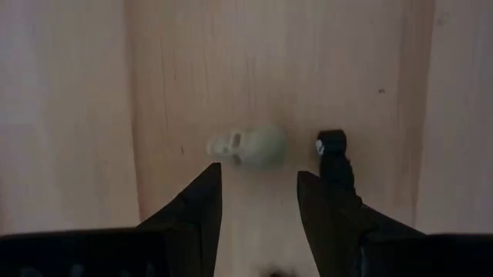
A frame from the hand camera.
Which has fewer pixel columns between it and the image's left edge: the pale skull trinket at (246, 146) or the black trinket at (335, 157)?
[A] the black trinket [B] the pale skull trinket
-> [B]
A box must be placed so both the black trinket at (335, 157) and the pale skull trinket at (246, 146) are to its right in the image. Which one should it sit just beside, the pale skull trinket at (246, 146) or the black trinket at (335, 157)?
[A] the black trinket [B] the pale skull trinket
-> [B]
